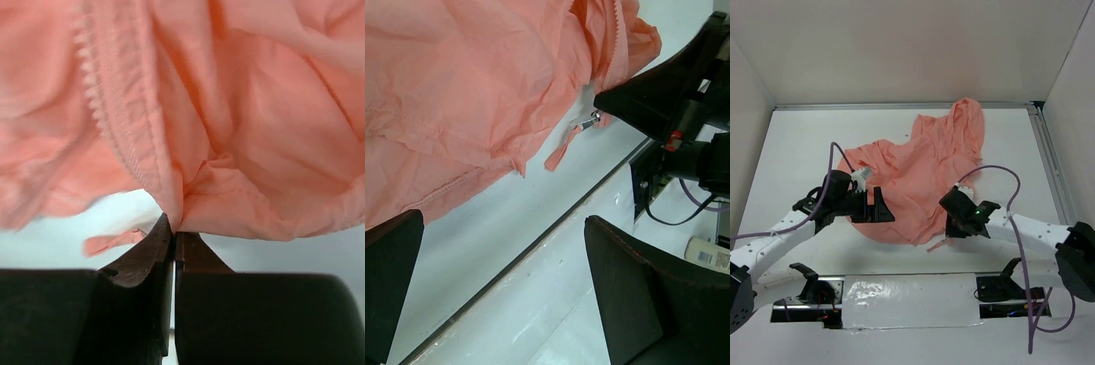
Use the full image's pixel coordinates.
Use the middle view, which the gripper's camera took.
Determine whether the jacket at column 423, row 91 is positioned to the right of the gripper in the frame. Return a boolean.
False
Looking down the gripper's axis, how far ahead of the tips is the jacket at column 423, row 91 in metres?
Close to 0.101 meters.
